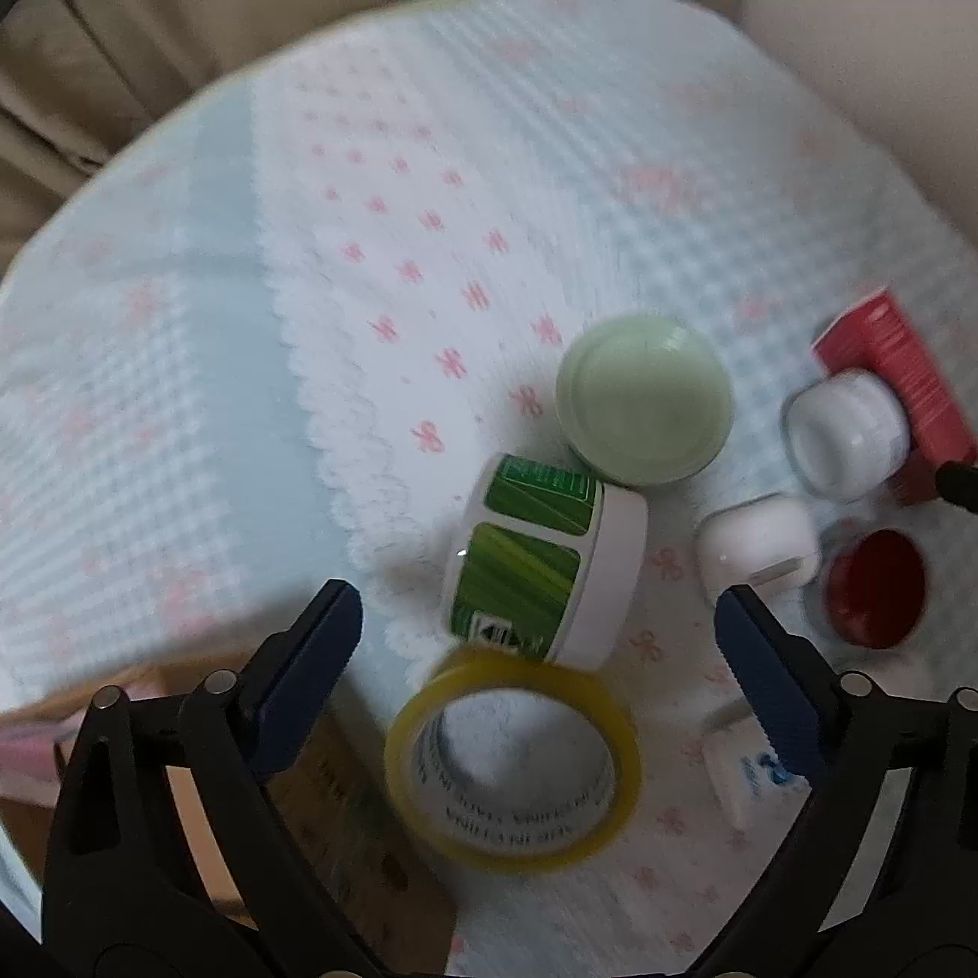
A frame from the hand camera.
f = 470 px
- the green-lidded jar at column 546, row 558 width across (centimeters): 5.8
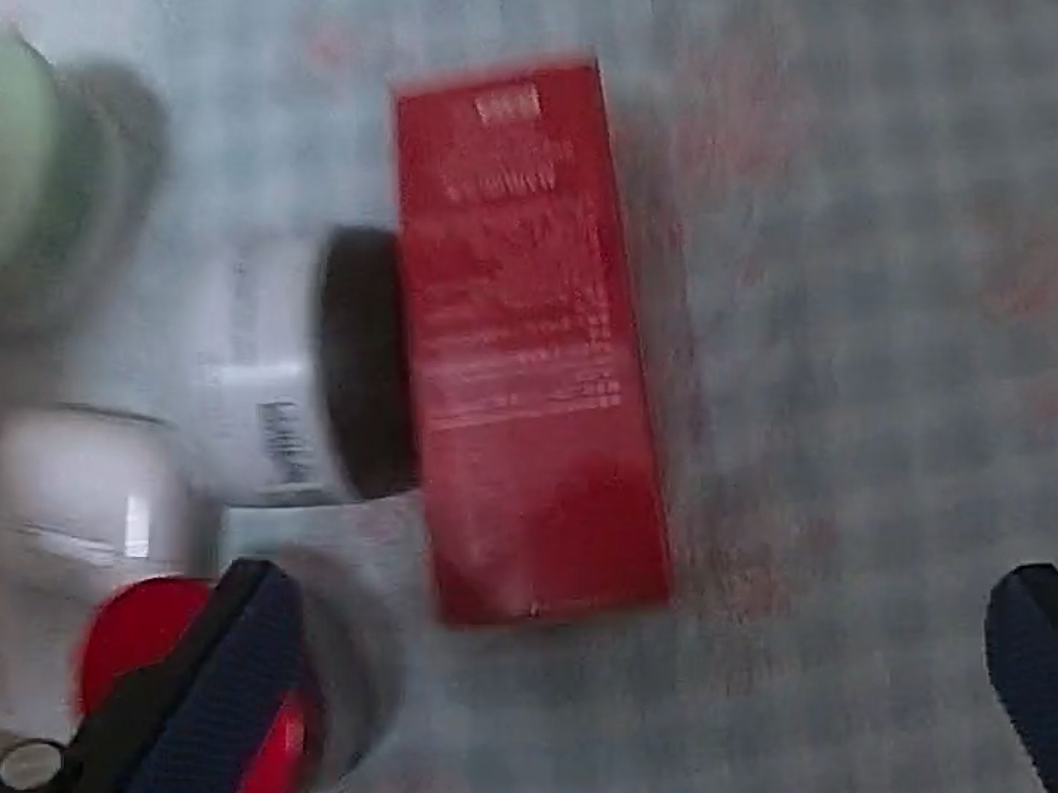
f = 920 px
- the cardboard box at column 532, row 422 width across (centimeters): 3.8
